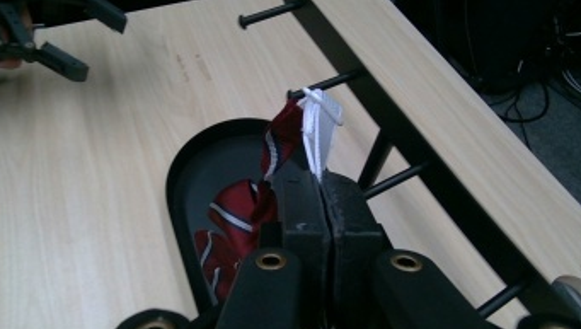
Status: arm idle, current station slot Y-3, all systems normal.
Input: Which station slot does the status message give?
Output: The status message gives station slot Y-3.
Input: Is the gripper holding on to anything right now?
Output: Yes, it appears to be pinching a white strap attached to a dark red striped piece of fabric.
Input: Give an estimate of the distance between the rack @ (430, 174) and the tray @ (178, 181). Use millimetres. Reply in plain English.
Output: Just about 259mm.
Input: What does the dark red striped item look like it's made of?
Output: Shiny woven fabric
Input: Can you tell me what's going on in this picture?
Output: A black robot gripper is over a light wood-look table, holding a white strap attached to dark red striped fabric that hangs into a dark tray, next to a black rack with pegs.
